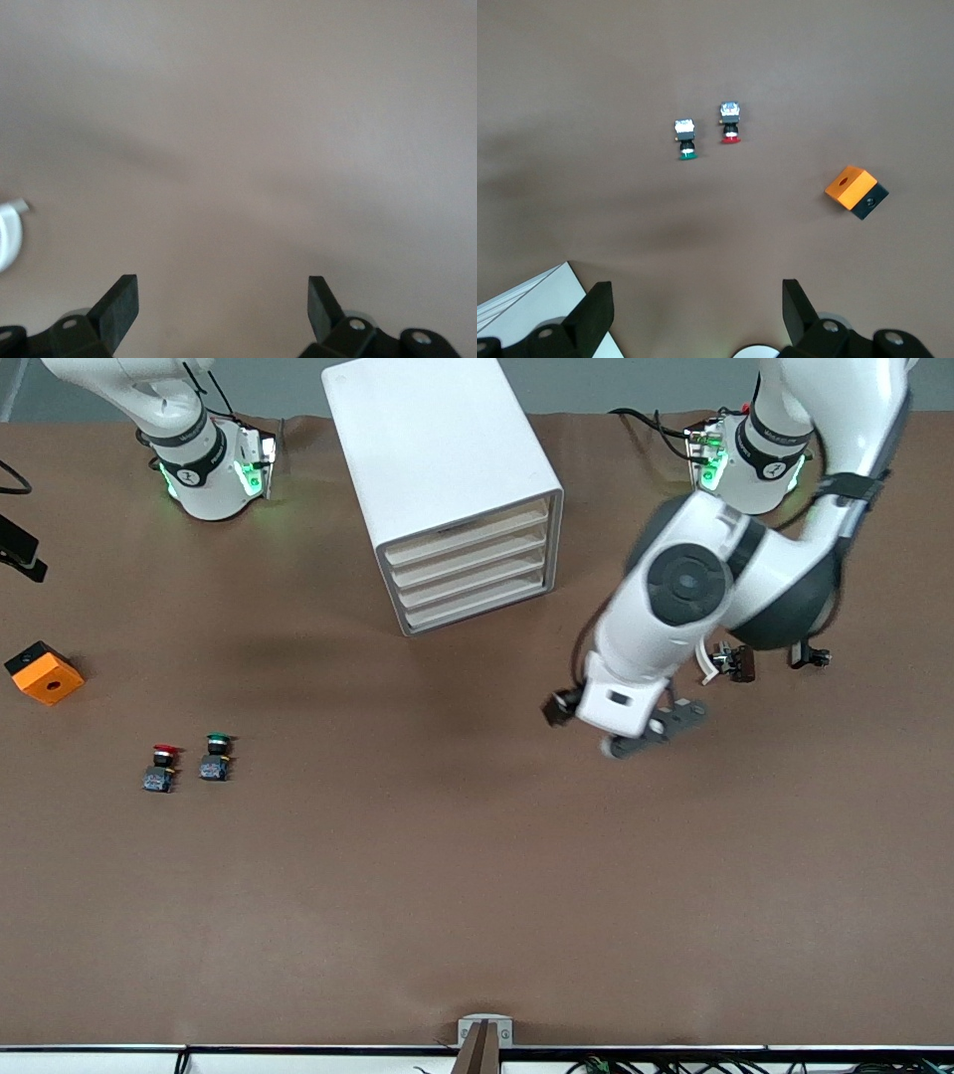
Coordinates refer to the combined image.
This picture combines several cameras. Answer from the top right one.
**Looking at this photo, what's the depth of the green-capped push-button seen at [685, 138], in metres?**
0.571 metres or so.

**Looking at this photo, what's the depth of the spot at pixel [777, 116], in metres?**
0.580 metres or so.

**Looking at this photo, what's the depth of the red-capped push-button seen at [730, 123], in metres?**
0.566 metres or so.

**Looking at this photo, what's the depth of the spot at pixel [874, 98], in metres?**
0.566 metres or so.

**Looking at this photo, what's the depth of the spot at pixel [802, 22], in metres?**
0.546 metres or so.

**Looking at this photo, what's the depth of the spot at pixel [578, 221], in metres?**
0.638 metres or so.

